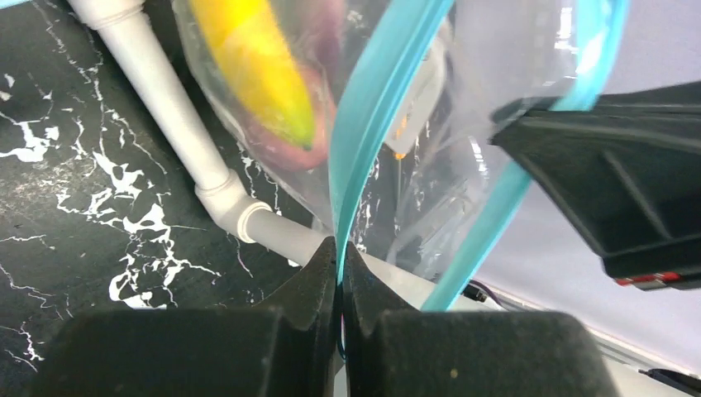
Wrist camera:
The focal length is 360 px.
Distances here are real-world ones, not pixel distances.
The segment joining the spot at (70, 179) and the spot at (39, 201) has a length of 2 centimetres.
From where the picture was taken, the spot at (355, 287) is about 9 centimetres away.
The distance between the lens and the spot at (39, 201) is 20 centimetres.
The spot at (355, 287) lies at a distance from the spot at (194, 378) of about 6 centimetres.
